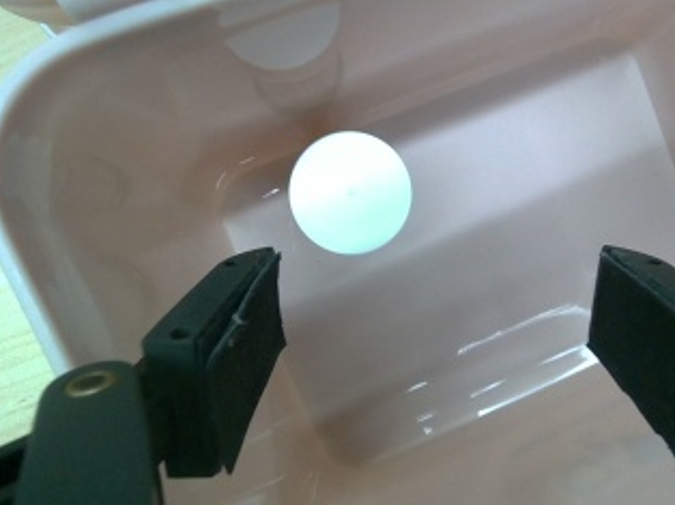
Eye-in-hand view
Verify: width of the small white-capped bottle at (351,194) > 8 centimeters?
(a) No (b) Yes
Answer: (a)
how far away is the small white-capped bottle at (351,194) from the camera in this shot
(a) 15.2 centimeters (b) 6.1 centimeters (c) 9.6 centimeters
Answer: (a)
